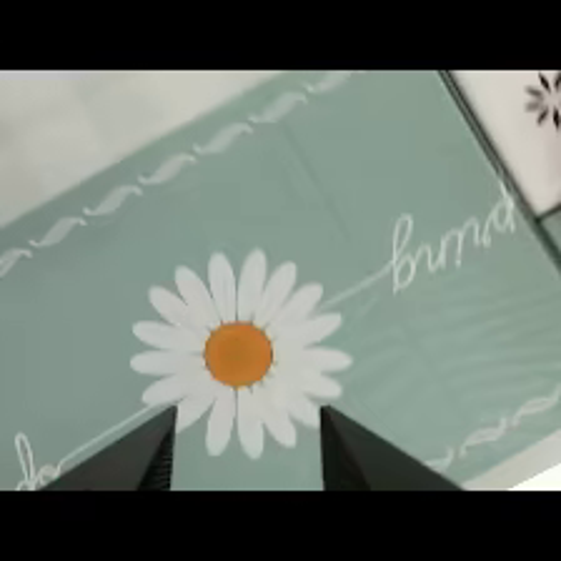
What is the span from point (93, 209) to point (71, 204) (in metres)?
0.014

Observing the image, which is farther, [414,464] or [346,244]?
[346,244]

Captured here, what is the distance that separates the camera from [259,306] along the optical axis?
1.102ft

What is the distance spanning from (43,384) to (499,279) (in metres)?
0.276

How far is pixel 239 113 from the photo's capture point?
34.0 cm

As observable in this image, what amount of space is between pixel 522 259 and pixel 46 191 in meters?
0.284

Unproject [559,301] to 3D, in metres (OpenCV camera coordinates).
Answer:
(0.186, -0.006, 0.340)

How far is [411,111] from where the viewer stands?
338 millimetres

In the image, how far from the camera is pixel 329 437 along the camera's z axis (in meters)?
0.180

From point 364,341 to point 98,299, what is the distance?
159mm

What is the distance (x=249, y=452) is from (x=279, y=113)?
201mm

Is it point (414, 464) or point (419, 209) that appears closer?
point (414, 464)

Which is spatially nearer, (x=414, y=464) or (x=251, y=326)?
(x=414, y=464)

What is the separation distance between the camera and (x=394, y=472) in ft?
0.464

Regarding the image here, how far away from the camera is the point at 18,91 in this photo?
34.4cm

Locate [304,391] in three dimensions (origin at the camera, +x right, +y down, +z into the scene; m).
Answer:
(0.036, 0.047, 0.339)

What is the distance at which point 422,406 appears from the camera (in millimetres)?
341

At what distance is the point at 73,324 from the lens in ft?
1.113

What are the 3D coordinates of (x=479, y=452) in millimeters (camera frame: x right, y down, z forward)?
(141, 84, 343)

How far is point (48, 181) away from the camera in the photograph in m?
0.342

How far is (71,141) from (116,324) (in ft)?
0.369
